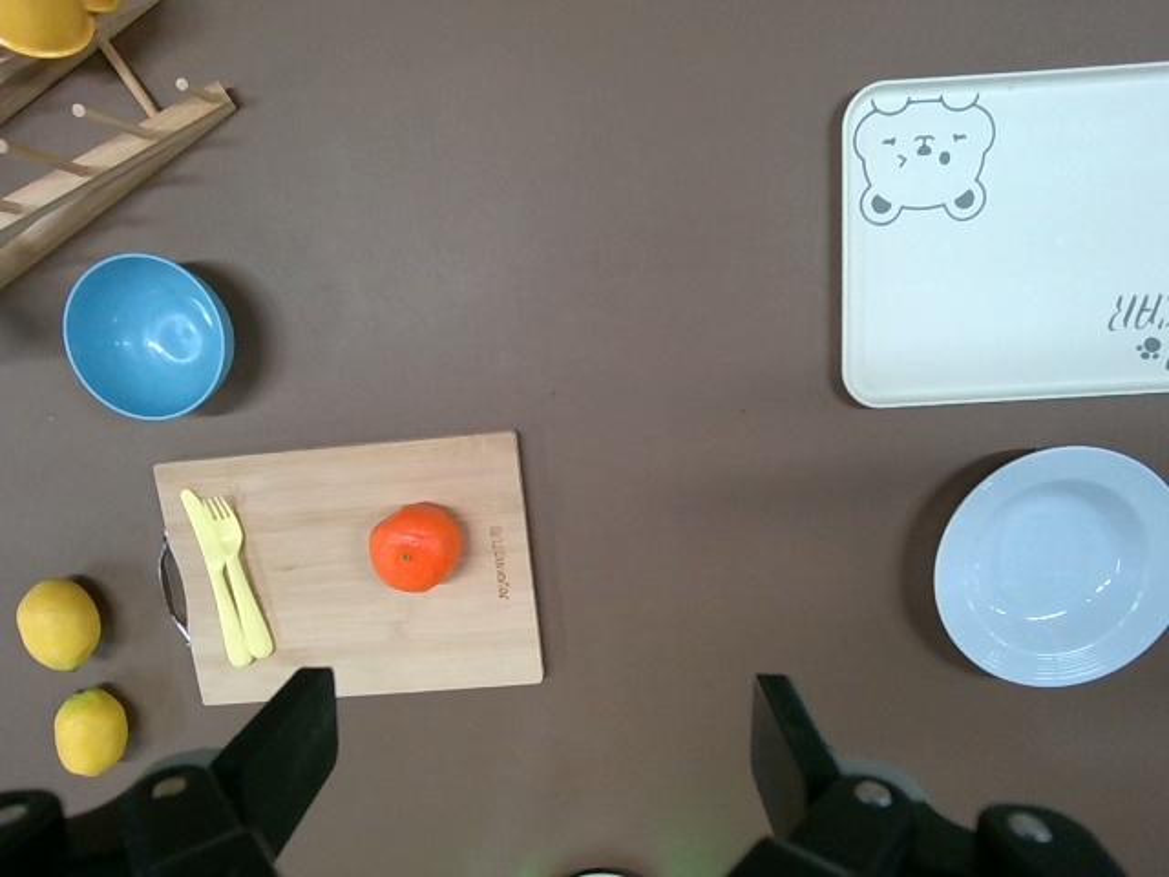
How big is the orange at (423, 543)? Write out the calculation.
Physical size ≈ 7.6 cm
Edge pixels: (379, 573), (456, 521)
Size in the image = sqrt((456 - 379)^2 + (573 - 521)^2) = 93 px
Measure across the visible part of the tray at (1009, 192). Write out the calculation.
Physical size ≈ 26.7 cm
Edge pixels: (1005, 73), (1005, 399)
Size in the image = 399 - 73 = 326 px
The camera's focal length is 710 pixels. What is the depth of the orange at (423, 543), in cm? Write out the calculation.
Distance = focal length * physical size / size in the image = 710 * 7.6 / 93 = 58.0 cm
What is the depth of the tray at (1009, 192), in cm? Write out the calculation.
Distance = focal length * physical size / size in the image = 710 * 26.7 / 326 = 58.2 cm
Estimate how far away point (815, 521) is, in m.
0.642
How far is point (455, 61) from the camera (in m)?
0.580
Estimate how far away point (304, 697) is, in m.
0.134
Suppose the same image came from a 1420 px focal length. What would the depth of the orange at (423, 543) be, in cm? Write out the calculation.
Distance = focal length * physical size / size in the image = 1420 * 7.6 / 93 = 116.0 cm
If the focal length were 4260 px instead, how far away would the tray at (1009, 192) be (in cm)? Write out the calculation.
Distance = focal length * physical size / size in the image = 4260 * 26.7 / 326 = 348.9 cm
